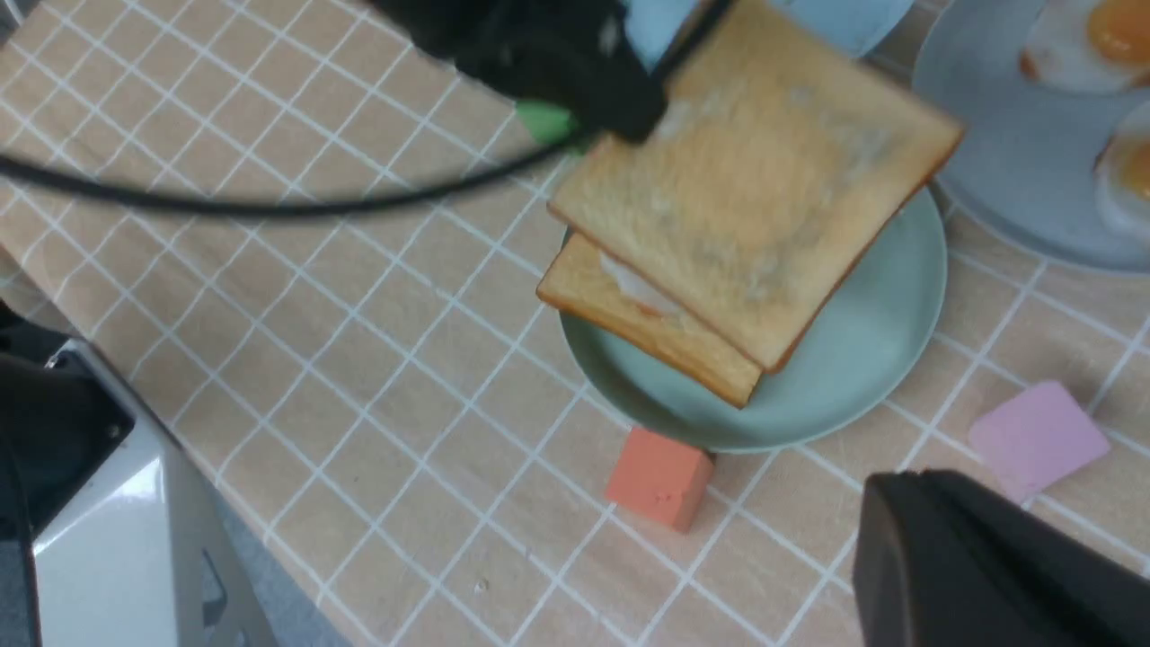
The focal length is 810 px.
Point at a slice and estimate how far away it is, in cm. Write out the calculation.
Pixel: (740, 209)
Endpoints: (661, 289), (844, 57)
Span in pixels = √((844 - 661)² + (289 - 57)²) = 295 px
Real span ≈ 10.7 cm
Distance = focal length · real span / span in pixels = 810 · 10.7 / 295 = 29.4 cm
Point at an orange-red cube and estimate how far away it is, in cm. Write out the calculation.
Pixel: (657, 486)
Endpoints: (618, 460), (703, 496)
Span in pixels = √((703 - 618)² + (496 - 460)²) = 92 px
Real span ≈ 4.3 cm
Distance = focal length · real span / span in pixels = 810 · 4.3 / 92 = 37.9 cm
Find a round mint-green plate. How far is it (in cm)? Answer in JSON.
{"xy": [868, 335], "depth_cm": 38.6}
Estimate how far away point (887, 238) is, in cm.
39.9
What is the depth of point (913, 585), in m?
0.086
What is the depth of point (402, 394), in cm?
44.8
